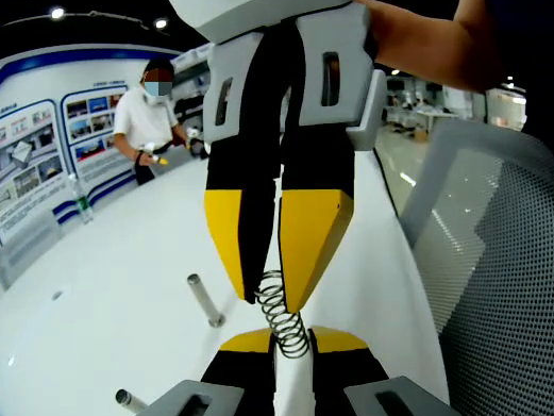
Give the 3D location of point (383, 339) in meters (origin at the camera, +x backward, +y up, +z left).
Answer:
(-0.142, -0.104, -0.084)

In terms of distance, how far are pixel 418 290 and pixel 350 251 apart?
0.326 feet

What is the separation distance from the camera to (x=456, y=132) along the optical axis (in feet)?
0.663

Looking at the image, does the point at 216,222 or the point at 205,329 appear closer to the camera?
the point at 216,222

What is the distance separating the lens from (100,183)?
68.91 inches

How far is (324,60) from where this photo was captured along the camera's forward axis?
7.1 cm

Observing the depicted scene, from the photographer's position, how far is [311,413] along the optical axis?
3.98 inches

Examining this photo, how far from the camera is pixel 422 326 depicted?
0.459 ft

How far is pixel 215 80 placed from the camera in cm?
9.7

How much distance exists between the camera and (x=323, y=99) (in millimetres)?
71

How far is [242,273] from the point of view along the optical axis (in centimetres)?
8.5

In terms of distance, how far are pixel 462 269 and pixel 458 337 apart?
7.5 centimetres

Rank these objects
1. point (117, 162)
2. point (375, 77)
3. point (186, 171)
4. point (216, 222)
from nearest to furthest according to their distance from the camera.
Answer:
point (375, 77)
point (216, 222)
point (186, 171)
point (117, 162)

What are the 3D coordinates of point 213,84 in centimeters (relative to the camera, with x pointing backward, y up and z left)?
(-9.7, 6.2, 3.2)

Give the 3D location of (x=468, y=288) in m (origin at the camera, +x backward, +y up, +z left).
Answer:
(-0.155, -0.078, -0.193)

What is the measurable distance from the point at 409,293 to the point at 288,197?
182 millimetres

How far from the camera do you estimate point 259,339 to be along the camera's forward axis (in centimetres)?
8.7

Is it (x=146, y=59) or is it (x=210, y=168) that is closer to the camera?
(x=210, y=168)

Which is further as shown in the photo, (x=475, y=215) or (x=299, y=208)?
(x=475, y=215)

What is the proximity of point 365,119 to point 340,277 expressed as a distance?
7.51 inches

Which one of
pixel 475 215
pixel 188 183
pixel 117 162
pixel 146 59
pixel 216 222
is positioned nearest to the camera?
pixel 216 222

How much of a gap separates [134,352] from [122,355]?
1.7cm

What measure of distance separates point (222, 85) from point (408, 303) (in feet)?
0.712
